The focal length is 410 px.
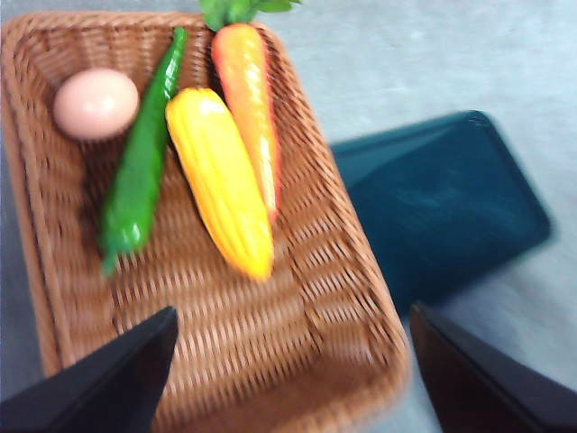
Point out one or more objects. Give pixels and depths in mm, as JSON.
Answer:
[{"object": "red-orange carrot", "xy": [246, 99], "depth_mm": 298}, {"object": "corn", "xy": [219, 180], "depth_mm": 274}, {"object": "green pod", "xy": [135, 176], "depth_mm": 271}, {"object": "basket", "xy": [343, 298], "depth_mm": 288}, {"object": "pinkish-tan egg", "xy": [95, 102], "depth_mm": 276}]

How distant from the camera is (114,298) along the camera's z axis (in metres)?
0.269

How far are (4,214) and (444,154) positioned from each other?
0.389m

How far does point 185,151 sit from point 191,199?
0.045 metres

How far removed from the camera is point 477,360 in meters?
0.086

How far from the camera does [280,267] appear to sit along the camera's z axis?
31.6 centimetres

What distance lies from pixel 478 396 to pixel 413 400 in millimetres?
263

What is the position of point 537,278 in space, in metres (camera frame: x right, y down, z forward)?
(0.241, 0.061, 0.410)

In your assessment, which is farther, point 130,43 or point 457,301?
point 457,301

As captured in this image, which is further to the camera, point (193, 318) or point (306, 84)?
point (306, 84)

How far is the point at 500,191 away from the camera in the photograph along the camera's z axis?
43.7cm

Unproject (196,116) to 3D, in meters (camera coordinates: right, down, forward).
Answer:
(-0.068, -0.069, 0.281)

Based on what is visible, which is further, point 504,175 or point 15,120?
point 504,175

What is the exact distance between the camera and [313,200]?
0.305 m

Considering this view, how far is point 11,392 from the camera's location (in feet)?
0.793

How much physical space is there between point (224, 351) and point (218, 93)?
0.204 m

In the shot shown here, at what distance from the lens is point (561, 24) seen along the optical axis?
2.062 ft

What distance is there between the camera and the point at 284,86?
0.321 m
